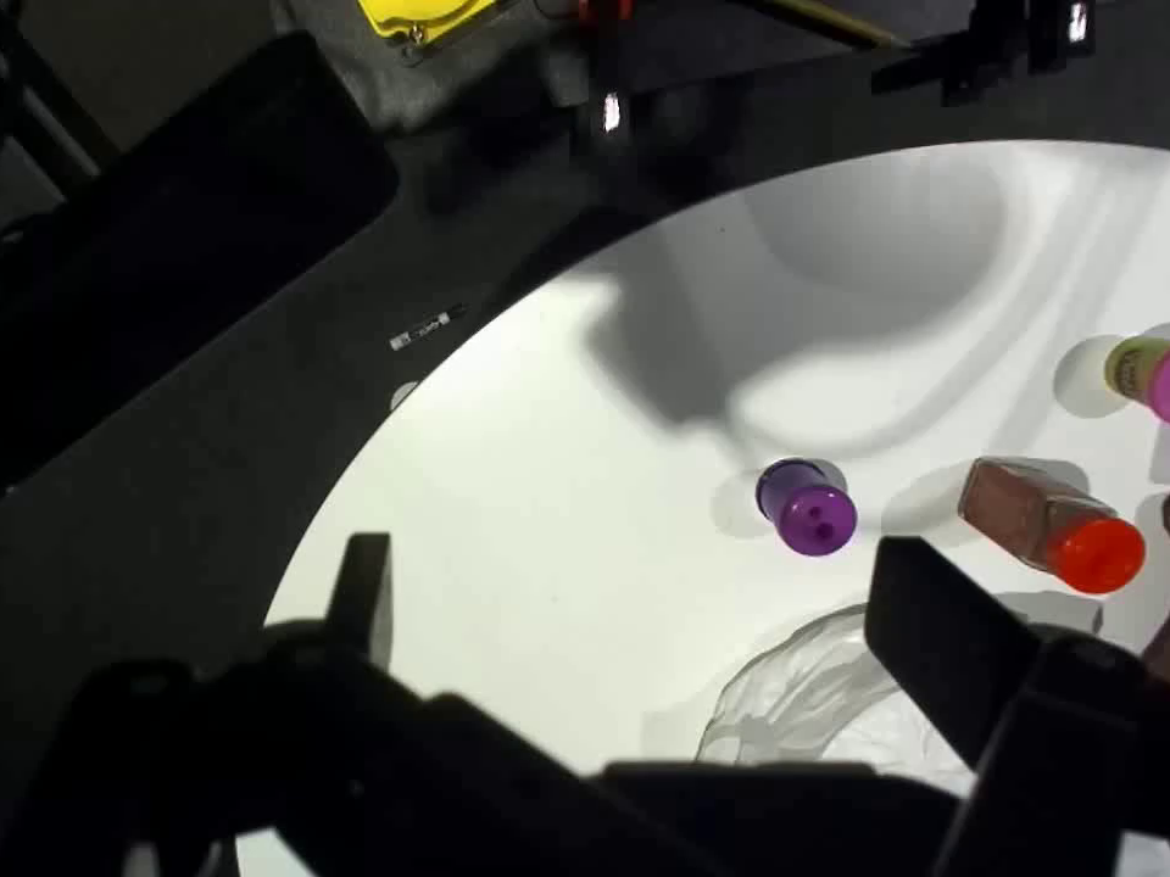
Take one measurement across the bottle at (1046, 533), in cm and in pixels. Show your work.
Actual span ~ 5.1 cm
Opposite edges: (1030, 566), (1071, 487)
Span in the image = sqrt((1071 - 1030)**2 + (566 - 487)**2) = 89 px
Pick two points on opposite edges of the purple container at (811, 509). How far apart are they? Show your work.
Actual span ~ 4.1 cm
Opposite edges: (778, 534), (830, 482)
Span in the image = sqrt((830 - 778)**2 + (534 - 482)**2) = 74 px
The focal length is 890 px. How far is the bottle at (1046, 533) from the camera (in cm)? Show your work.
Depth = focal length * actual span / span in the image = 890 * 5.1 / 89 = 51.0 cm
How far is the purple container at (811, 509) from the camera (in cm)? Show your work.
Depth = focal length * actual span / span in the image = 890 * 4.1 / 74 = 49.3 cm
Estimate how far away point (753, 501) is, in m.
0.58
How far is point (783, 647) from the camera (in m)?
0.61
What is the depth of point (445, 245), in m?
1.40
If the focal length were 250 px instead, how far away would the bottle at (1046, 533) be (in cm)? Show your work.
Depth = focal length * actual span / span in the image = 250 * 5.1 / 89 = 14.3 cm
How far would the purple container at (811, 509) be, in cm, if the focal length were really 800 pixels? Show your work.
Depth = focal length * actual span / span in the image = 800 * 4.1 / 74 = 44.3 cm
